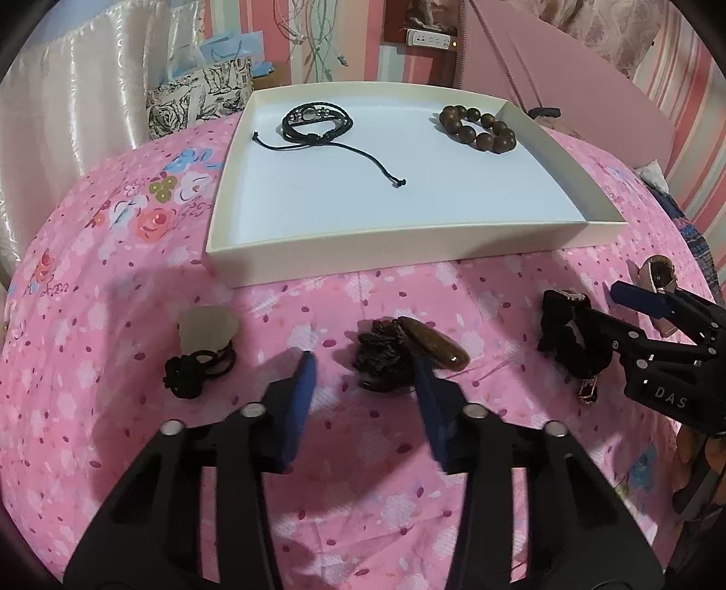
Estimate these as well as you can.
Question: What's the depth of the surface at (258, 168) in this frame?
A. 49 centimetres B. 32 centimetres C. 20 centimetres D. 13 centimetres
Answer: C.

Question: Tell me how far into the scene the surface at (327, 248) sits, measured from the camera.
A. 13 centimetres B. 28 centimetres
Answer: A.

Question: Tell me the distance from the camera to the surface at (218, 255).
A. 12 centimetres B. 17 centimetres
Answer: A.

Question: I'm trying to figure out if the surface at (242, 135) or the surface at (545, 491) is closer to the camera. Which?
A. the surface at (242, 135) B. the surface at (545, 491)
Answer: B.

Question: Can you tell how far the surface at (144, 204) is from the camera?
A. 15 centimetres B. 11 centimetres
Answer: A.

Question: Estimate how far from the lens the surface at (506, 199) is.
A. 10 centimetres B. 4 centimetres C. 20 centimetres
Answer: C.

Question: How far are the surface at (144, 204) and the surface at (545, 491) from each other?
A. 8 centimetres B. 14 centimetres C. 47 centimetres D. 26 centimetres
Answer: D.

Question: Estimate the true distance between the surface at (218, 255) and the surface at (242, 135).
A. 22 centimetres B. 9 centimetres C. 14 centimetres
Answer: C.

